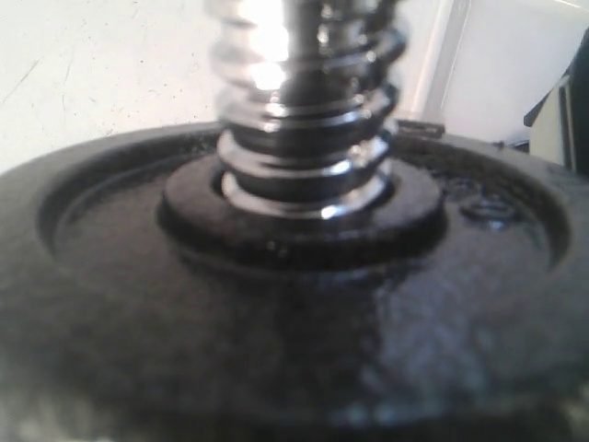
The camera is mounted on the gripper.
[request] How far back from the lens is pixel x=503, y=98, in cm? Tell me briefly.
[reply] Somewhere near 26.6 cm.
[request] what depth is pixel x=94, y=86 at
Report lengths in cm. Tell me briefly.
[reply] Close to 25.6 cm.
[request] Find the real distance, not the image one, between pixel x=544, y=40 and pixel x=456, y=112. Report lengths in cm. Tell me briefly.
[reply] The distance is about 6.9 cm.
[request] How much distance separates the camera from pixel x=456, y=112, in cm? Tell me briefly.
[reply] Close to 26.4 cm.
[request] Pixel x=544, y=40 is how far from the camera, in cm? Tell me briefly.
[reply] It's 27.0 cm away.
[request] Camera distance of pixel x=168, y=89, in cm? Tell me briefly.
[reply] I'd say 25.7 cm.
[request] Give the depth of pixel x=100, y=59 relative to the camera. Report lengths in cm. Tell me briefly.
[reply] Its depth is about 25.8 cm.
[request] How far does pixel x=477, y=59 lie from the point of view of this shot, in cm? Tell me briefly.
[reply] I'd say 26.8 cm.
